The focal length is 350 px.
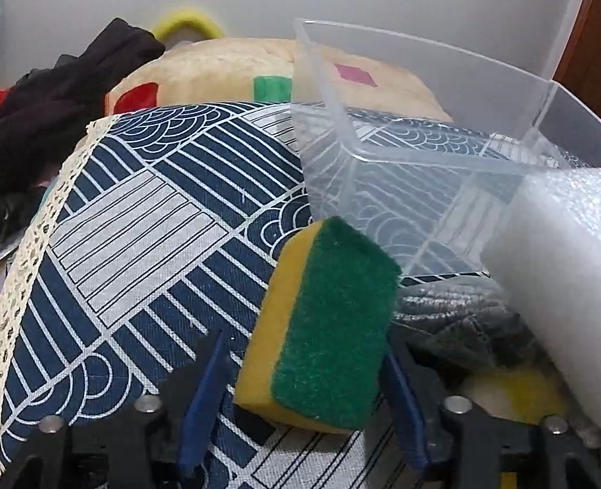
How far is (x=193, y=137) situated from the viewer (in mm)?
204

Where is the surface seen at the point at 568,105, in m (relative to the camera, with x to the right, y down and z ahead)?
(0.238, -0.125, 0.222)

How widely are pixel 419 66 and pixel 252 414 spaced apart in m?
0.247

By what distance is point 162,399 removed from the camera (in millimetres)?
76

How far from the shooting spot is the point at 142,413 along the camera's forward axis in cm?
6.8

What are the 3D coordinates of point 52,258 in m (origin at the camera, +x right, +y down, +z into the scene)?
(-0.118, 0.006, 0.135)

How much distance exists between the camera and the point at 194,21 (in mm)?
1157

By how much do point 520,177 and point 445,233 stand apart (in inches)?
1.46

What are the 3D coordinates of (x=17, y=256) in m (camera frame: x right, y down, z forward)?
(-0.145, 0.006, 0.134)

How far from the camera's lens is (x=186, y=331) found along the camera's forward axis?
12.5 centimetres

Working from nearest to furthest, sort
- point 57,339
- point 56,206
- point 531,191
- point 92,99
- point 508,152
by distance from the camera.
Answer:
1. point 531,191
2. point 57,339
3. point 56,206
4. point 508,152
5. point 92,99

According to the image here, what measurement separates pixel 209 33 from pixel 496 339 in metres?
1.506

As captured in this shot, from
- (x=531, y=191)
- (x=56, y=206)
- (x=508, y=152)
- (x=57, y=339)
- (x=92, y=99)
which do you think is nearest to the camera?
(x=531, y=191)

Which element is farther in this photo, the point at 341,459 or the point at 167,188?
the point at 167,188

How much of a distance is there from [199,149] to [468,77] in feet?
0.691

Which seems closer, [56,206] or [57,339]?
[57,339]

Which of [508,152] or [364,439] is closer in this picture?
[364,439]

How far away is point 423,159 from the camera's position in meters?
0.099

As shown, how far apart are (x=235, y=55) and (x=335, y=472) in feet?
1.938

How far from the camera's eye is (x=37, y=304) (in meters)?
0.119

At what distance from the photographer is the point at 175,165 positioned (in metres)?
0.186

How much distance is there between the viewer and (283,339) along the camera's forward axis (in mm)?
87

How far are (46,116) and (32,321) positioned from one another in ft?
1.771
